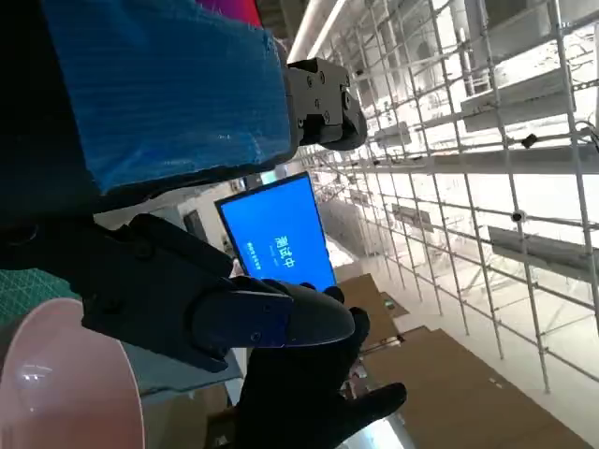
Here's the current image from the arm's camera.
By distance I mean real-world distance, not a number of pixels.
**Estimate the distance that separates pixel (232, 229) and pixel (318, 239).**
0.354 meters

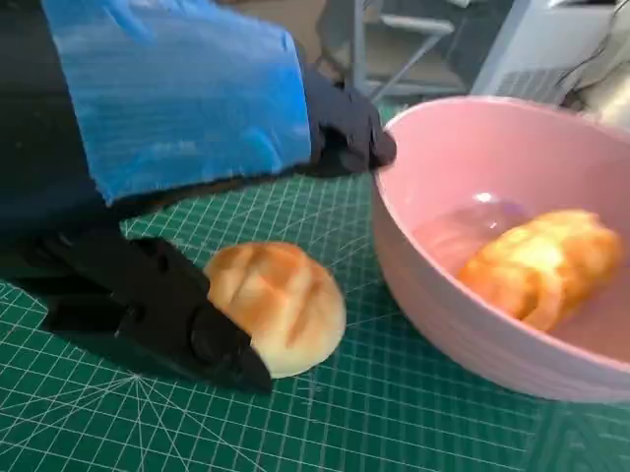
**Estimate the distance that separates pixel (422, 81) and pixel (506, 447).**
1.111 meters

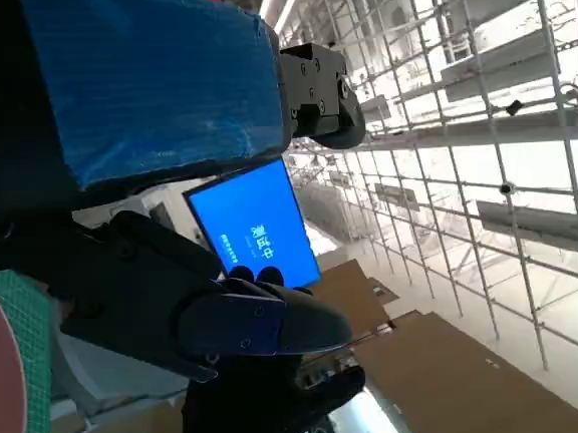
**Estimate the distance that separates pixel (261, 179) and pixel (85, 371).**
0.793 meters

